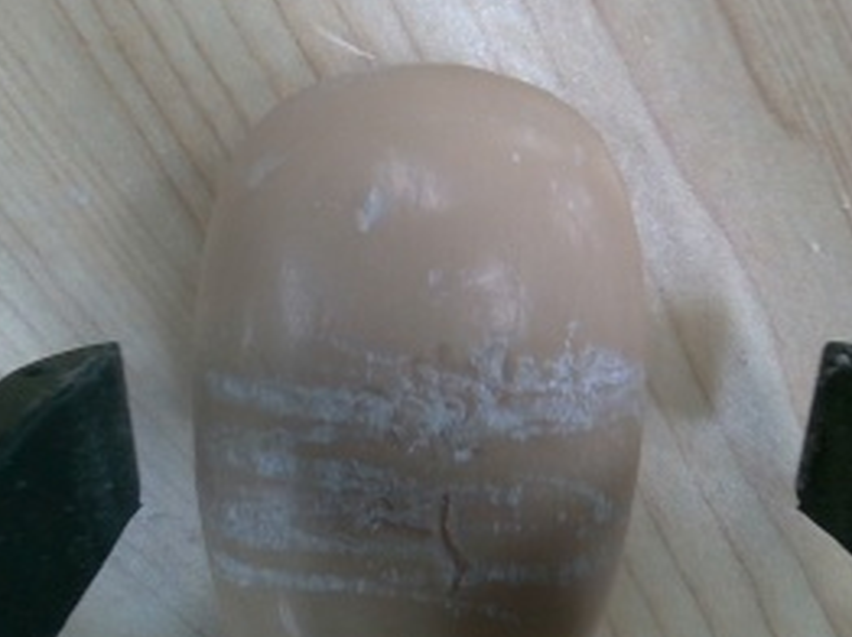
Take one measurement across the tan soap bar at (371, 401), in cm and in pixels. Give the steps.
True size ≈ 5.2 cm
Endpoints: (196, 401), (642, 401)
Size in the image = 642 - 196 = 446 px
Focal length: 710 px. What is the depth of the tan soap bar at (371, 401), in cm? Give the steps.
Depth = focal length × true size / size in the image = 710 × 5.2 / 446 = 8.3 cm
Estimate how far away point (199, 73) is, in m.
0.095
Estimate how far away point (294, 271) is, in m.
0.075
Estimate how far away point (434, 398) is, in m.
0.076
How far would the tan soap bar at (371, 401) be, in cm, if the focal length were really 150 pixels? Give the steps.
Depth = focal length × true size / size in the image = 150 × 5.2 / 446 = 1.7 cm
